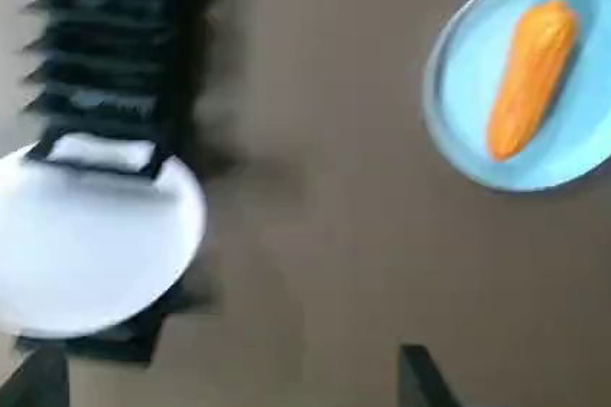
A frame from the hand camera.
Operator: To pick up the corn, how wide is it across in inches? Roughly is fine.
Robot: Maybe 2 inches.
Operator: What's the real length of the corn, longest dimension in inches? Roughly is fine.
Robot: Around 5 inches, longest side.
